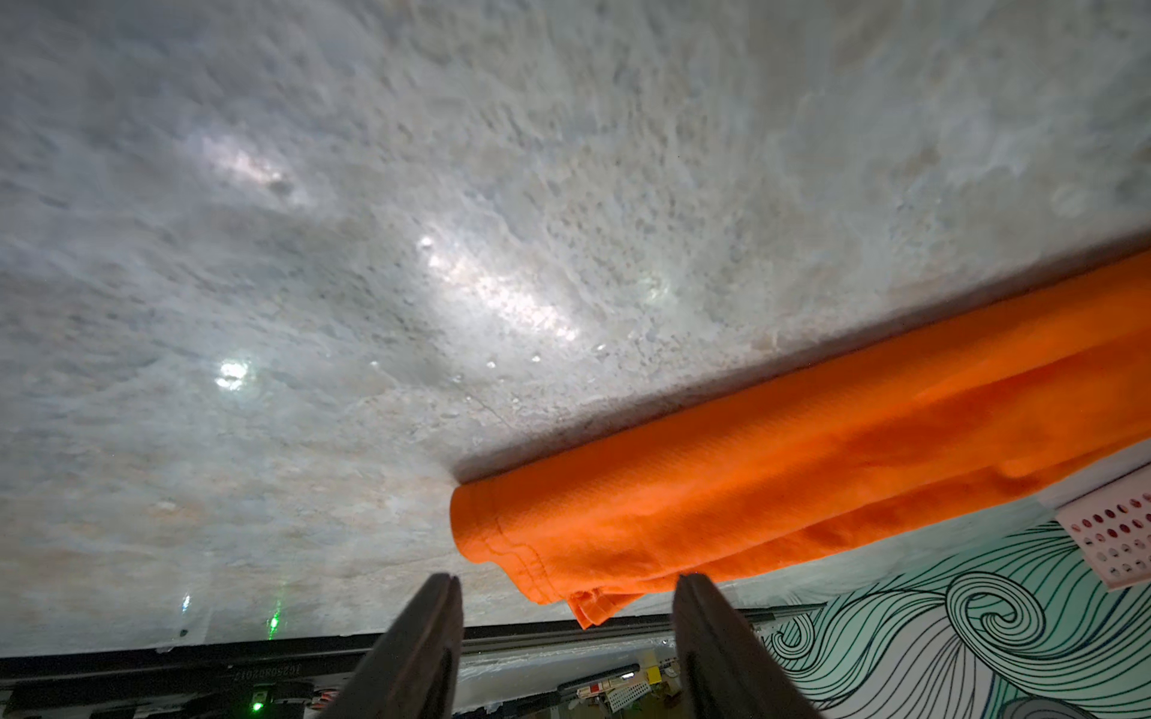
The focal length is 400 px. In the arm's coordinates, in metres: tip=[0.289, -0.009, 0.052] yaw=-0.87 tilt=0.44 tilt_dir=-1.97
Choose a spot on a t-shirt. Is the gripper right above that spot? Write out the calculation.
T-shirt: pixel (779, 485)
Spot straight below the gripper: (539, 435)
Error right in the picture ~ 0.091 m
Error up in the picture ~ -0.043 m
Picture right, in the arm's axes = (cos(yaw), sin(yaw)) = (cos(-0.87), sin(-0.87)) = (0.645, -0.764)
Picture up, in the arm's axes = (-sin(yaw), cos(yaw)) = (0.764, 0.645)
Move = error right * picture right + error up * picture up = 0.091 * (0.645, -0.764) + (-0.043) * (0.764, 0.645) = (0.026, -0.097) m
Target = tip + move = (0.289, -0.009) + (0.026, -0.097) = (0.315, -0.106) m
Distance to move = sqrt(0.026**2 + (-0.097)**2) = 0.100 m
Lined up (within 0.02 m)? 0.100 >= 0.02, so no
